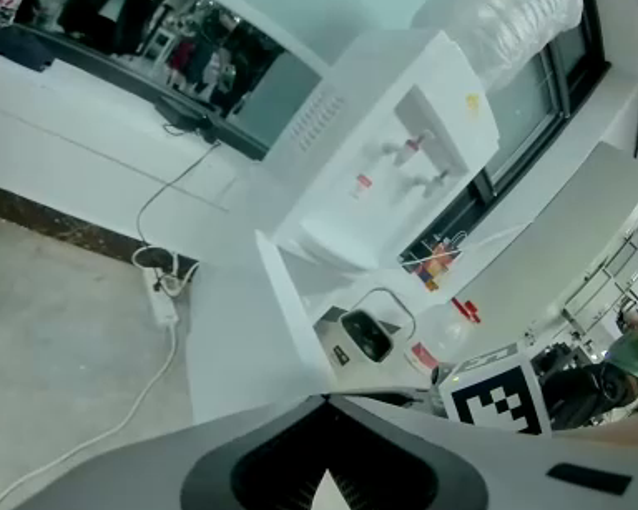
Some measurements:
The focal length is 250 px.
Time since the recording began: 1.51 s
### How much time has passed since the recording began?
It has been 1.51 s since the recording began.

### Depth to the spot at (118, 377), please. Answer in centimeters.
42.3cm

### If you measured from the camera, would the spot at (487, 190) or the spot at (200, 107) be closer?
The spot at (200, 107)

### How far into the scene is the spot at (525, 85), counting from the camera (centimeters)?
104.6cm

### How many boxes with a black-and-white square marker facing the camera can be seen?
Just one

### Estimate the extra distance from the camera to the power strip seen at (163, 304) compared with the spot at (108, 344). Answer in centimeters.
15.8cm

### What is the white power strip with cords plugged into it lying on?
The grey floor

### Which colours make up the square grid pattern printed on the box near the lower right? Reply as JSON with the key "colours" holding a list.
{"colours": ["black", "white"]}

